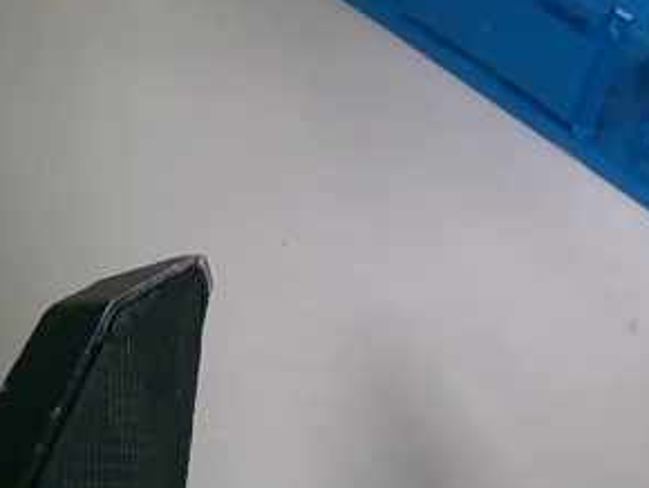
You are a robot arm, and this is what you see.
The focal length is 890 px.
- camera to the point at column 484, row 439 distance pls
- 18.4cm
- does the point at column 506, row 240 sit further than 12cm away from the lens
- Yes
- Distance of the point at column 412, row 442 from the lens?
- 18.3cm
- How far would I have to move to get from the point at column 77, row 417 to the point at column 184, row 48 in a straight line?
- 20.6cm
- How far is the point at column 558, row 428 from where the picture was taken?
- 18.7cm
